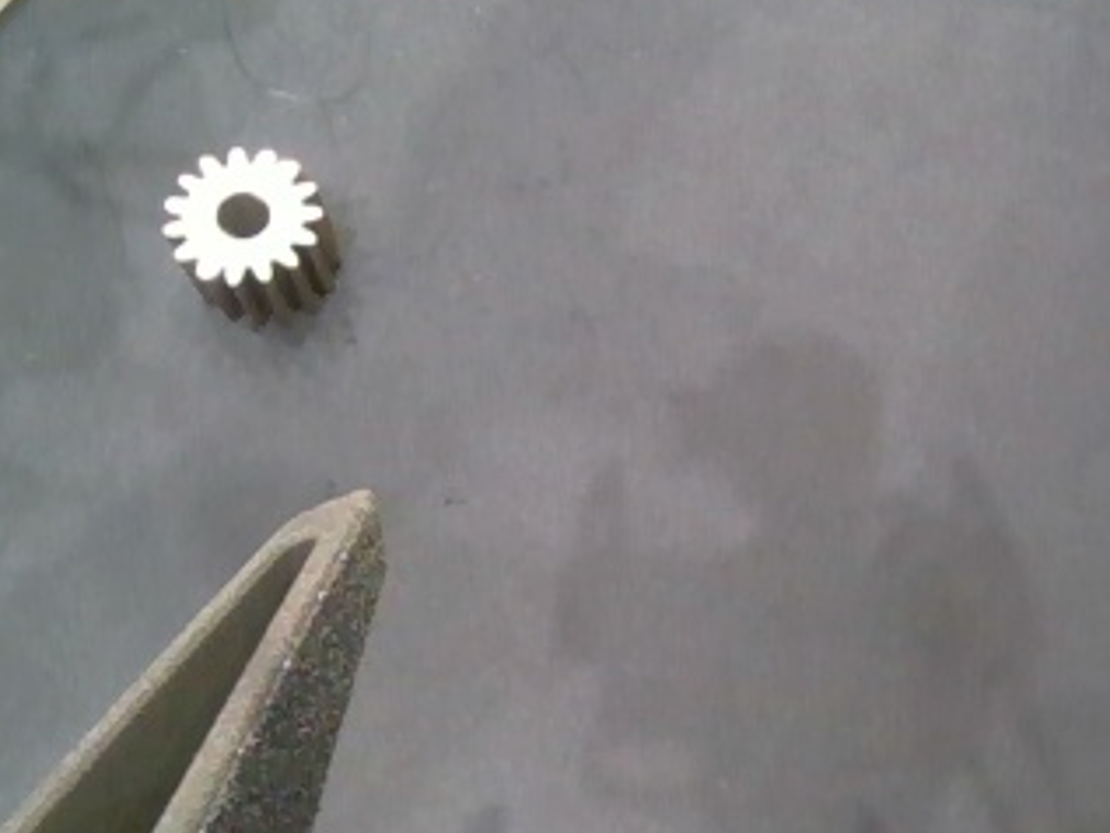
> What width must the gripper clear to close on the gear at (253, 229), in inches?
Just about 1.6in.
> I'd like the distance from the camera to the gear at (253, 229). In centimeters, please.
It's 31.9cm away.
